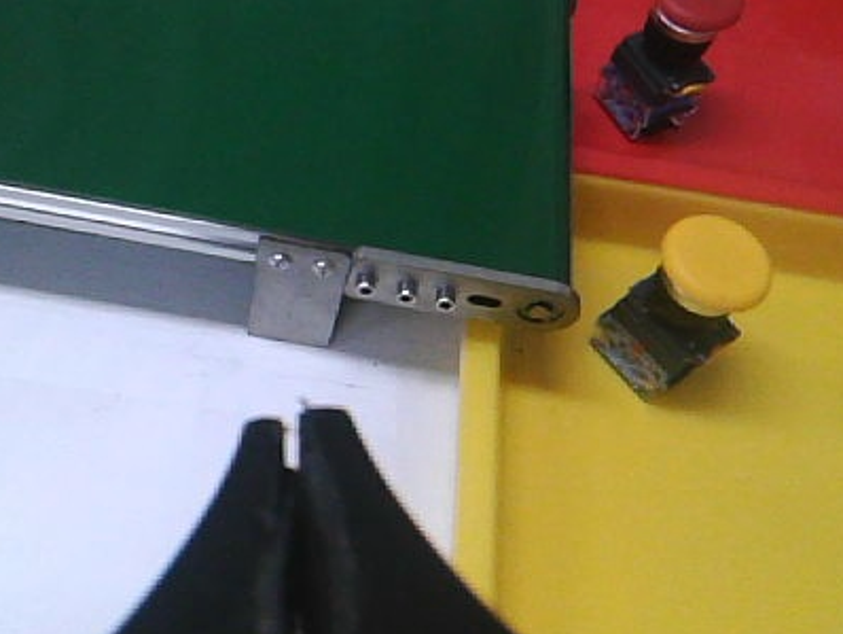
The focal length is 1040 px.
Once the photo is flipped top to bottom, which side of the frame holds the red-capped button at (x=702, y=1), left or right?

right

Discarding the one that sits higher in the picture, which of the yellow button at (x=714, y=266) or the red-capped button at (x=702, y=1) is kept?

the yellow button

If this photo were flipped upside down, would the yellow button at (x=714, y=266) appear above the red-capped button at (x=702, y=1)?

yes

